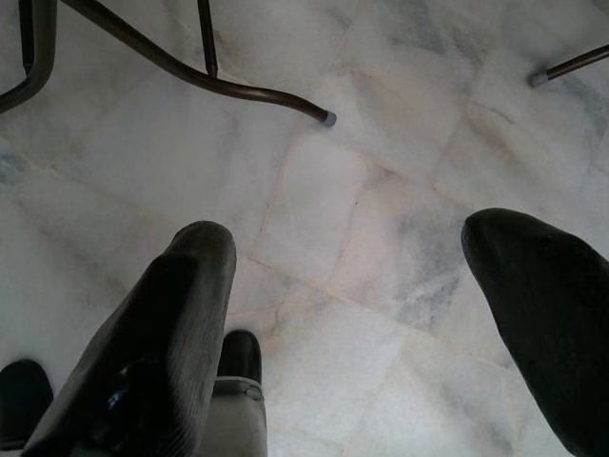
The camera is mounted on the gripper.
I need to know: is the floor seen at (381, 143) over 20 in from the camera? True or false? true
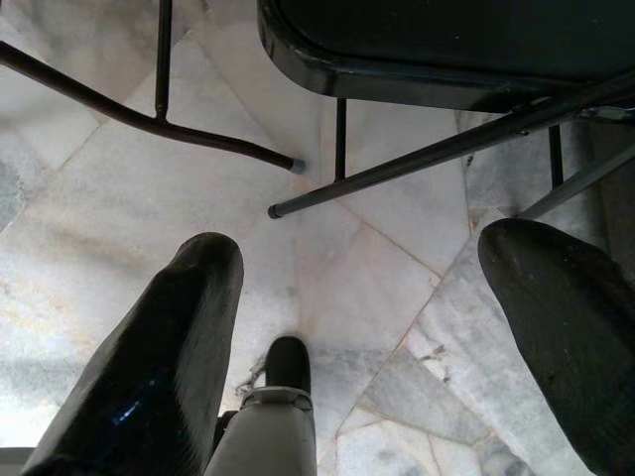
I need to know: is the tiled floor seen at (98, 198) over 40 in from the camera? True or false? false
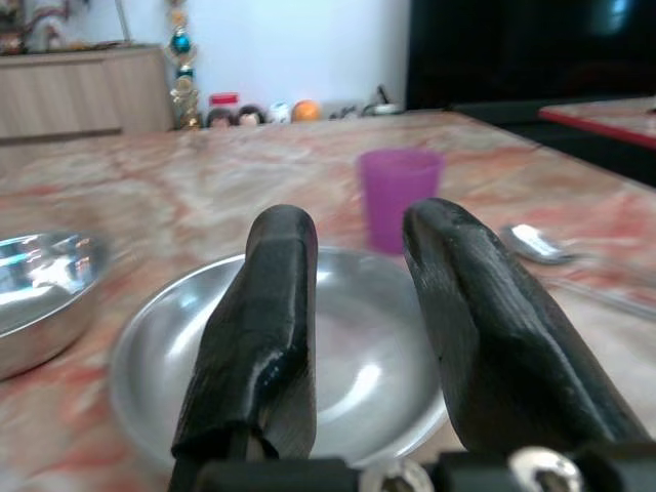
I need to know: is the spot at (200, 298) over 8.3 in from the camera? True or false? true
